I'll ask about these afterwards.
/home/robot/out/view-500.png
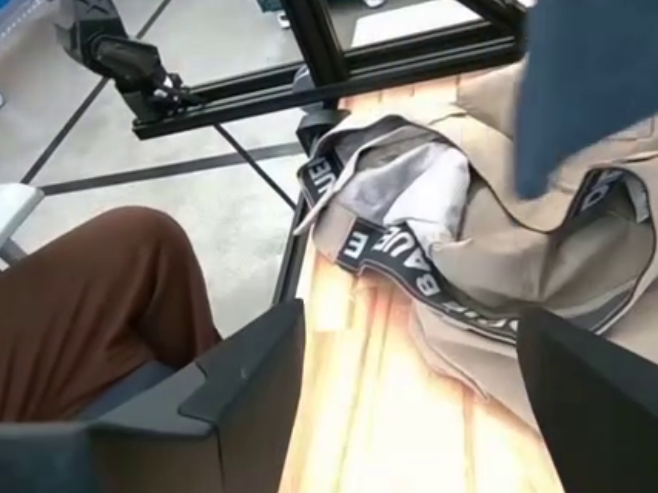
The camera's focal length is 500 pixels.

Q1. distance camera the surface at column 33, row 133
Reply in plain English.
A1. Roughly 2795 mm from the viewpoint.

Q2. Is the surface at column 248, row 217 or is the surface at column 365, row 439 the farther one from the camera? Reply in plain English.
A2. The surface at column 248, row 217 lies farther out.

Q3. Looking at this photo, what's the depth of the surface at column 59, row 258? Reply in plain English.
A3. Estimated at 693 mm.

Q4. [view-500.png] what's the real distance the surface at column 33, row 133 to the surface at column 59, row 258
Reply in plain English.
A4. Approximately 2514 mm.

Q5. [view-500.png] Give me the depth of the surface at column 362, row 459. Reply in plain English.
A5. 310 mm from the camera.

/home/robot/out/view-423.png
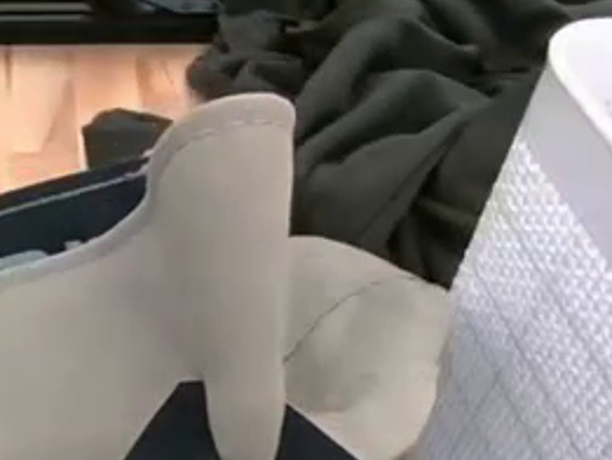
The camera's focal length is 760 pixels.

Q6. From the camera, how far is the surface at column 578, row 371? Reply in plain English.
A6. About 227 mm from the camera.

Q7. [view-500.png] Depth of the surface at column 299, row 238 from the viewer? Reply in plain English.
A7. About 459 mm.

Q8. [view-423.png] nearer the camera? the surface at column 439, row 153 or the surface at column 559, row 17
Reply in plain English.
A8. The nearer one is the surface at column 439, row 153.

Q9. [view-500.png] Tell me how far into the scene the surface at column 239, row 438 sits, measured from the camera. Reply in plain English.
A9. 67 mm, roughly.

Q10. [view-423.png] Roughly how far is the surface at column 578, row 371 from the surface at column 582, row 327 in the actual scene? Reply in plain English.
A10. About 13 mm, straight-line.

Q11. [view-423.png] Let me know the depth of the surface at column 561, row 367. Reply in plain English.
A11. I'd estimate 234 mm.

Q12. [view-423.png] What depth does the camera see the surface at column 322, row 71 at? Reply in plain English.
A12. About 459 mm from the camera.

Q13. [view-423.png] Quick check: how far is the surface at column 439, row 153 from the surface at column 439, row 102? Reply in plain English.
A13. About 70 mm, straight-line.

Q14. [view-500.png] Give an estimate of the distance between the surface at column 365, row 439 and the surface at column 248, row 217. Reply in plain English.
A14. About 1382 mm apart.

